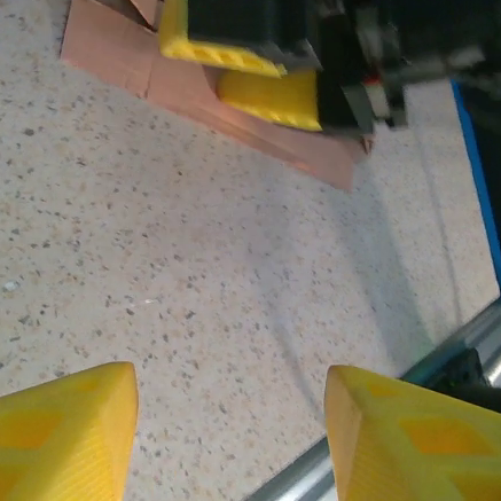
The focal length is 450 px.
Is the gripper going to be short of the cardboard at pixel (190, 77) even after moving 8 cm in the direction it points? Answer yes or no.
Yes.

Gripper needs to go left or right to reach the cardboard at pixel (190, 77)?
left

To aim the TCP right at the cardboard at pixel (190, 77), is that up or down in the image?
up

